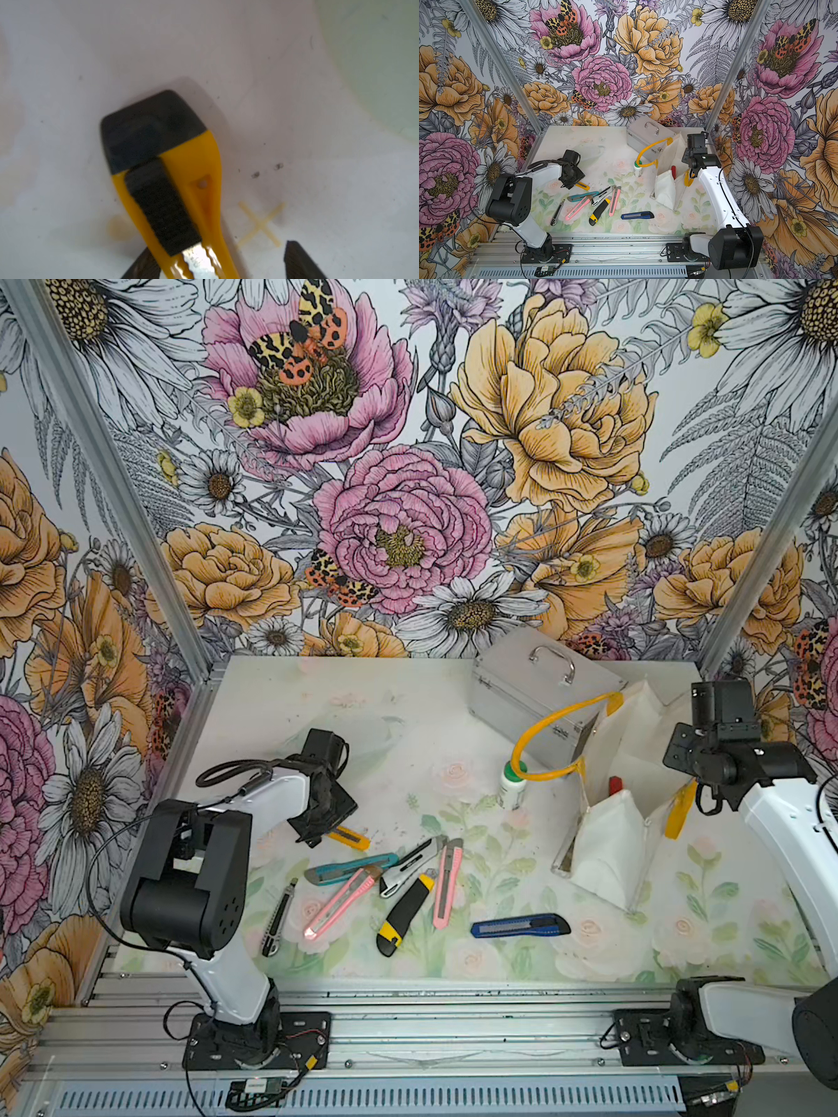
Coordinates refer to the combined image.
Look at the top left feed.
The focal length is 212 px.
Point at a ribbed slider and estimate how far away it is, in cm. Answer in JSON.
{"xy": [162, 208], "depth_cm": 7.1}
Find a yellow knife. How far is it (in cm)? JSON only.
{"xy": [186, 214], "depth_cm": 7.4}
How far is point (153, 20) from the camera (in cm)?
7.5
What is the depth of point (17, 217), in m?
0.081
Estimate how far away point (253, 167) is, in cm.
9.4
